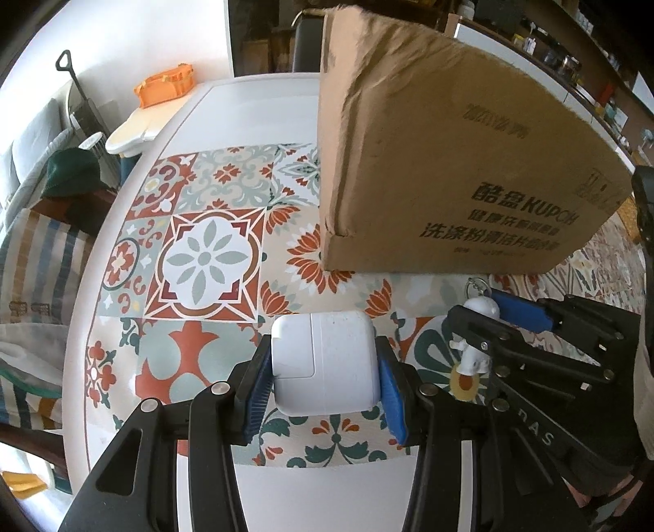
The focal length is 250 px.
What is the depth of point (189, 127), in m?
0.267
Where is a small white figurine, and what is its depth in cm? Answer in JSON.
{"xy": [475, 362], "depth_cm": 13.3}
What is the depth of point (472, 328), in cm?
12.0
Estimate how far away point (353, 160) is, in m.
0.088
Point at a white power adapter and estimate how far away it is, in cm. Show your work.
Position in the image: (325, 370)
Edges: (272, 367), (377, 359)
Span in the image = sqrt((377 - 272)^2 + (367 - 359)^2) = 105 px
Actual span ≈ 4.2 cm
Depth = focal length * actual span / span in the image = 250 * 4.2 / 105 = 10.0 cm
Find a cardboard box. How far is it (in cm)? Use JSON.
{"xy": [453, 165], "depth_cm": 8.6}
